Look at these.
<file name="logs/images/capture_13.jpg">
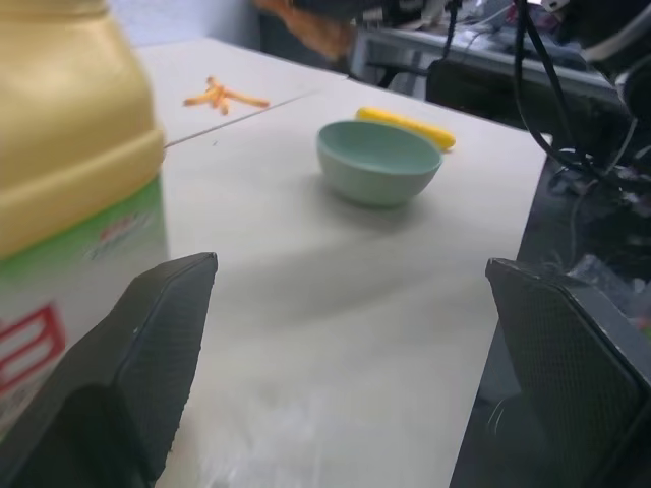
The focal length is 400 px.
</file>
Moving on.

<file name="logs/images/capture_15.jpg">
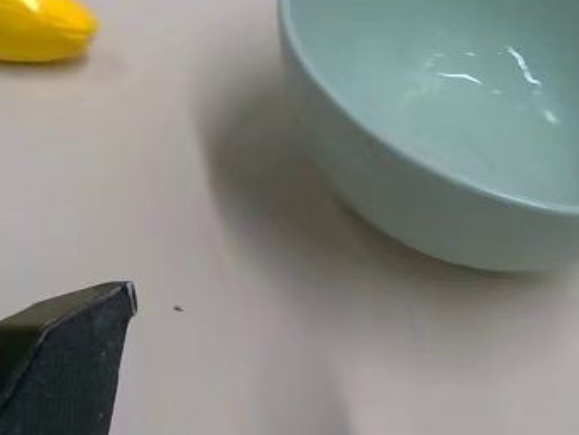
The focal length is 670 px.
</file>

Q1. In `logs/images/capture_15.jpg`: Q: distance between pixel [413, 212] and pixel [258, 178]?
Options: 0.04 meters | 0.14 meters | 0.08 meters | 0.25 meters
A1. 0.08 meters

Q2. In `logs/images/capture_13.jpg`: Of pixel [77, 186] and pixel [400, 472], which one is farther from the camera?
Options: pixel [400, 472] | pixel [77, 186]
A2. pixel [400, 472]

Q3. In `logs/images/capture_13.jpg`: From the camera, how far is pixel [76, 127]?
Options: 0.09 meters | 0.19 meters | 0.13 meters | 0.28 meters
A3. 0.09 meters

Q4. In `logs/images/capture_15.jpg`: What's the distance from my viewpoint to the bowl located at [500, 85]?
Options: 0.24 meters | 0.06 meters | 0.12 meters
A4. 0.24 meters

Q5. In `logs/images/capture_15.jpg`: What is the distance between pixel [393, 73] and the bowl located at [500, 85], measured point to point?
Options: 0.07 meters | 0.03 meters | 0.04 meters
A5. 0.04 meters

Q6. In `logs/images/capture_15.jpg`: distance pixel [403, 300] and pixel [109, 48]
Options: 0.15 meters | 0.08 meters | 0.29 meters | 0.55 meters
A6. 0.15 meters

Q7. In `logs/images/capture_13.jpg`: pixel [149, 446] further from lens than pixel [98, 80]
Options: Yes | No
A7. No

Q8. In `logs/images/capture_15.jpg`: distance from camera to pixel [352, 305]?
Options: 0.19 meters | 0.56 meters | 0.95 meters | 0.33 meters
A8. 0.19 meters

